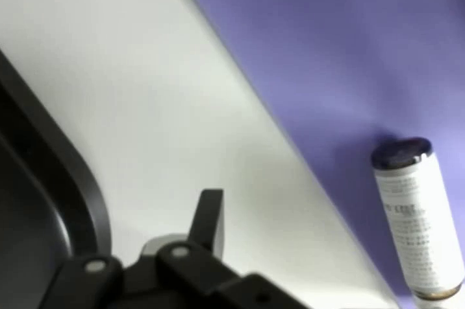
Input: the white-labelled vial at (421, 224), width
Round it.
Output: about 2 cm
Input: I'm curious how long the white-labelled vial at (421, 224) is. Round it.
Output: about 7 cm
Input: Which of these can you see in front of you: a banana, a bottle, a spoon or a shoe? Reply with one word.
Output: Bottle
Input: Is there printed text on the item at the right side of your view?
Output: Yes, there is small printed text on its label.
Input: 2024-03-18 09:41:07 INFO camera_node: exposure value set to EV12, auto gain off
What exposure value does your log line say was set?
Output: The log line says the exposure value was set to EV12.
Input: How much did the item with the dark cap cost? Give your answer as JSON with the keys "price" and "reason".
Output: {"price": null, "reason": "I can't tell the price from the photo."}
